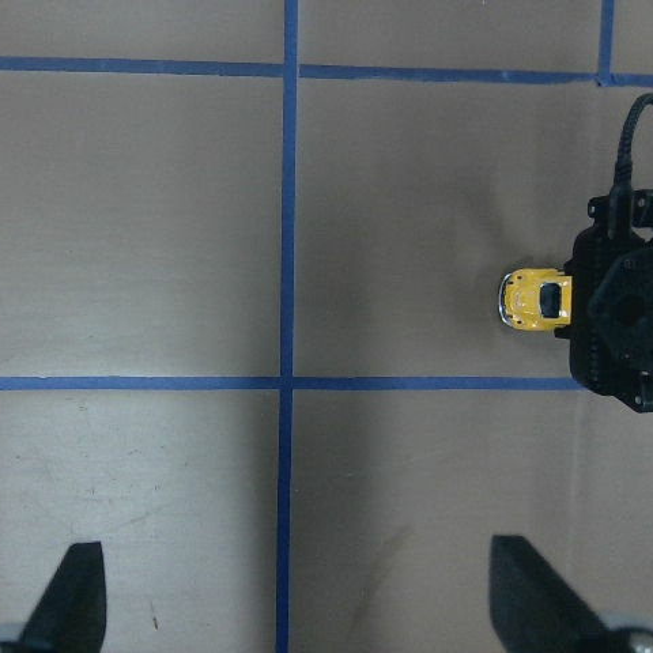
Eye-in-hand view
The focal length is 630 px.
- Is the yellow beetle car further left than the gripper is? Write 1 for yes and 0 for no.
- 0
- How far ahead of your fingertips is the yellow beetle car, counting only the way the gripper faces?
- 0.297 meters
